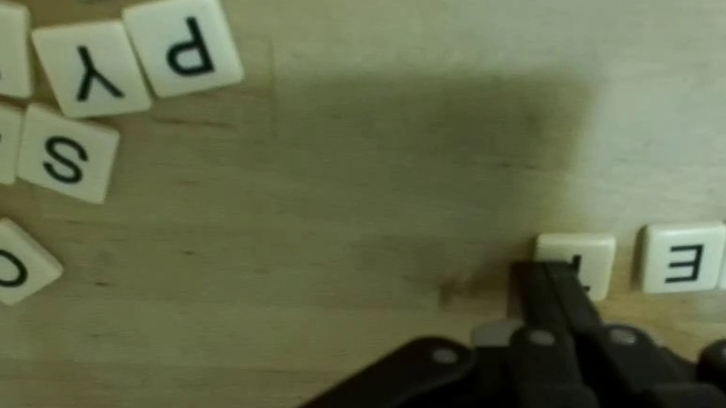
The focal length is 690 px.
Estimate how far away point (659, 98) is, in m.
0.15
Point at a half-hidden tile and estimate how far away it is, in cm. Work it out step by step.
Pixel: (593, 255)
Opposite edges: (533, 254), (611, 269)
Apparent size = √((611 - 533)² + (269 - 254)²) = 79 px
Actual size ≈ 2.0 cm
Distance from the camera = focal length × actual size / apparent size = 690 × 2.0 / 79 = 17.5 cm
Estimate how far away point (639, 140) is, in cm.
15.4
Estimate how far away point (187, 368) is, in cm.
19.2
